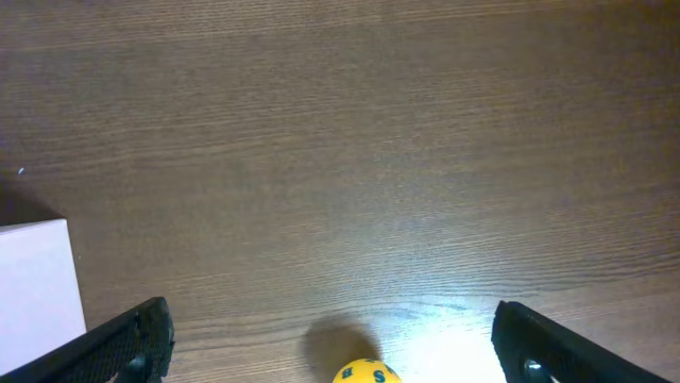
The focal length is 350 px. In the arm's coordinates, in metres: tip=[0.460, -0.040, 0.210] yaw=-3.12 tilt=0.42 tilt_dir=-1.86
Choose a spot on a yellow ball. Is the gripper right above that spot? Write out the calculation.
Yellow ball: pixel (364, 366)
Spot straight below the gripper: (305, 221)
Error right in the picture ≈ 0.048 m
Error up in the picture ≈ -0.120 m
Picture right, in the arm's axes = (cos(yaw), sin(yaw)) = (cos(-3.12), sin(-3.12)) = (-1.000, -0.022)
Picture up, in the arm's axes = (-sin(yaw), cos(yaw)) = (0.022, -1.000)
Move = error right × picture right + error up × picture up = 0.048 × (-1.000, -0.022) + (-0.120) × (0.022, -1.000) = (-0.051, 0.119) m
New position = tip + move = (0.460, -0.040) + (-0.051, 0.119) = (0.409, 0.079) m
Length of the move = √((-0.051)² + 0.119²) = 0.129 m
Lined up (within 0.02 m)? 0.129 ≥ 0.02, so no
